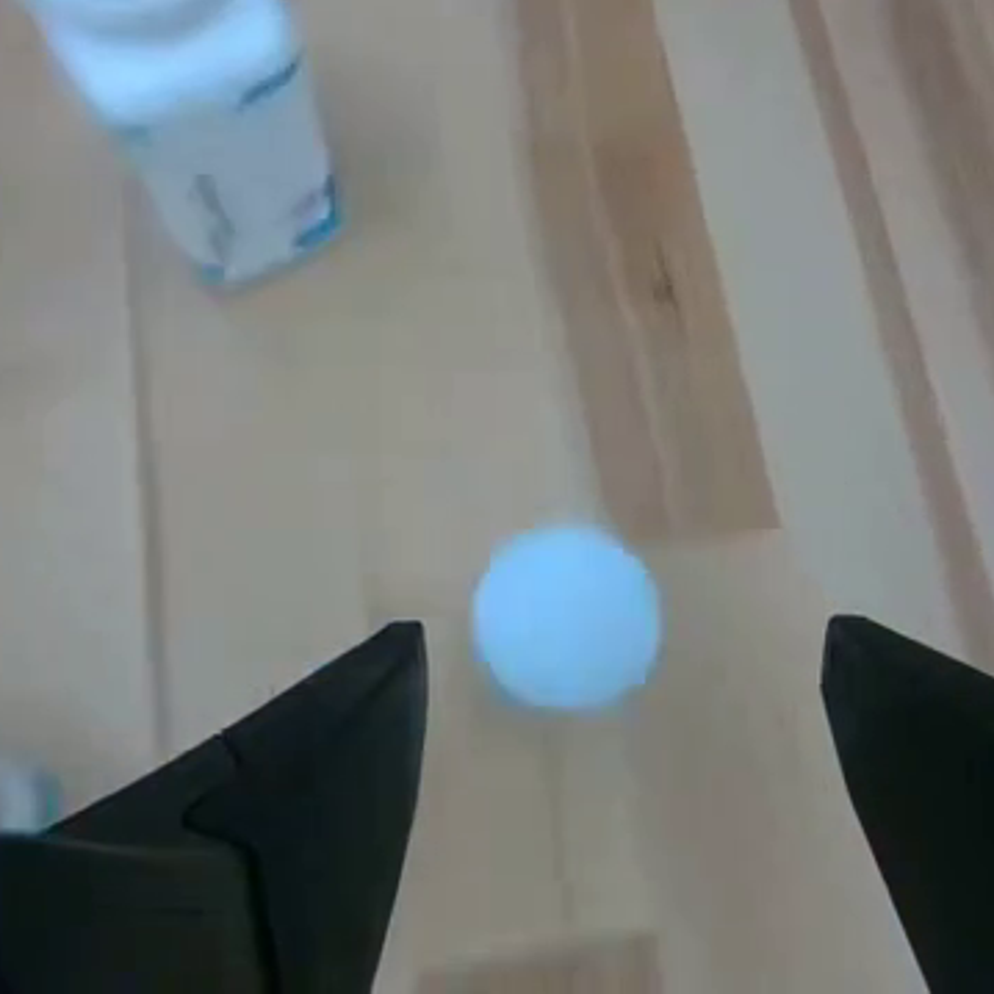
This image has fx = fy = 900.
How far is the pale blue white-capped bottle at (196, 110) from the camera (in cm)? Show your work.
True size ≈ 3.4 cm
Endpoints: (124, 149), (300, 56)
Apparent size = √((300 − 124)² + (149 − 56)²) = 199 px
Depth = focal length × true size ÷ apparent size = 900 × 3.4 ÷ 199 = 15.4 cm
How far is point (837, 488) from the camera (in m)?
0.200
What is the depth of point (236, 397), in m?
0.197
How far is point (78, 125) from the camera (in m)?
0.213
